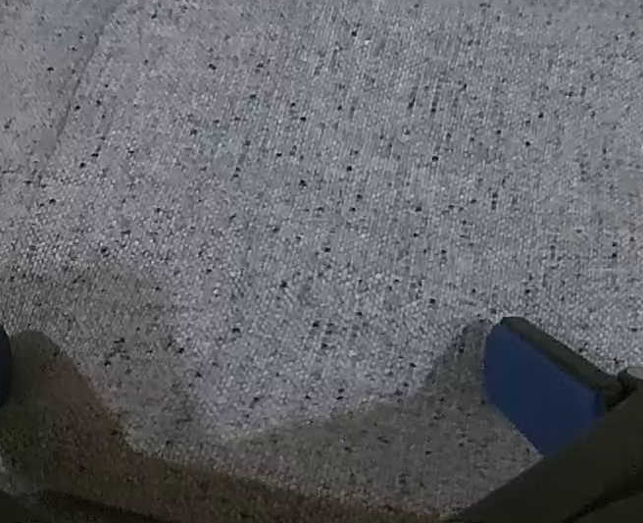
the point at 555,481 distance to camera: 0.071 metres
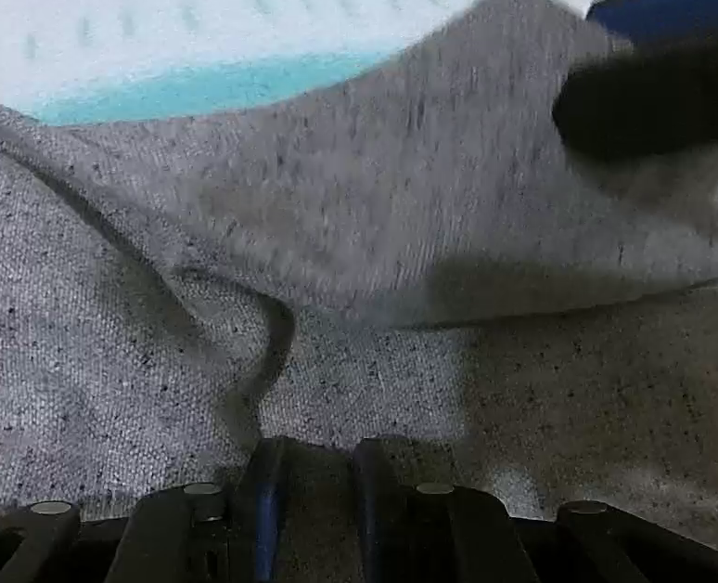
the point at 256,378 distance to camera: 0.148 metres
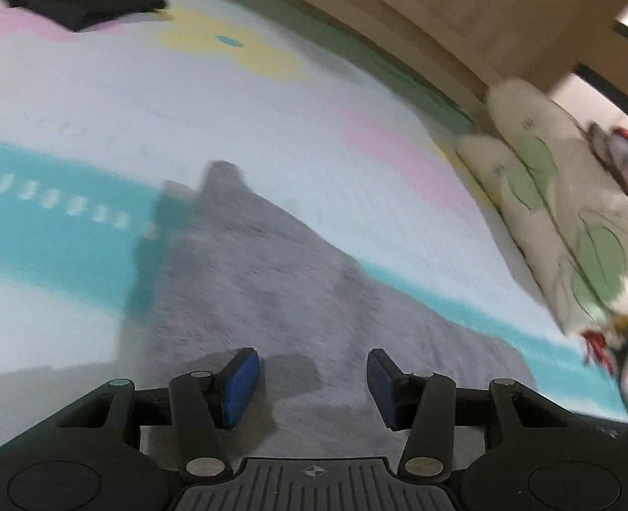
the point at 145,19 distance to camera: 0.416 metres
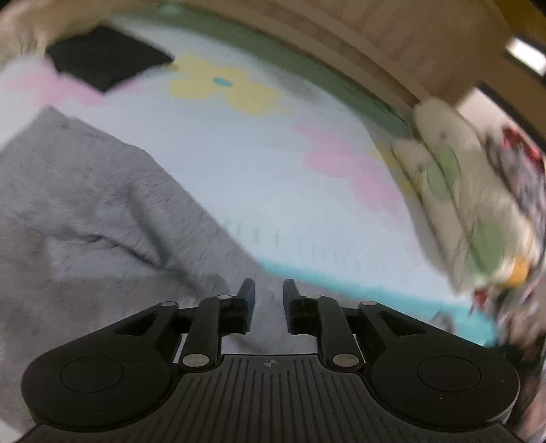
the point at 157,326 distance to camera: 0.073 metres
